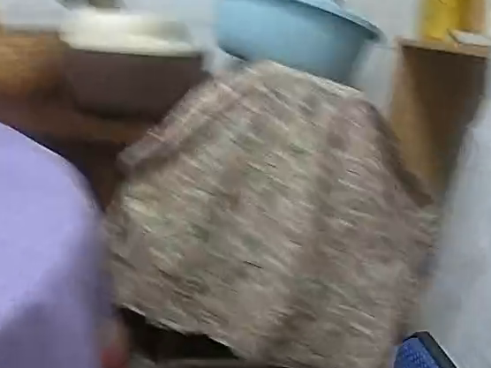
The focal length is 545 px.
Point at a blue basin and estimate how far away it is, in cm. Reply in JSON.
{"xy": [292, 23], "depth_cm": 91.0}
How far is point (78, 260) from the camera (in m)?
0.435
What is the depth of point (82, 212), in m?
0.502
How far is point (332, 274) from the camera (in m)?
0.938
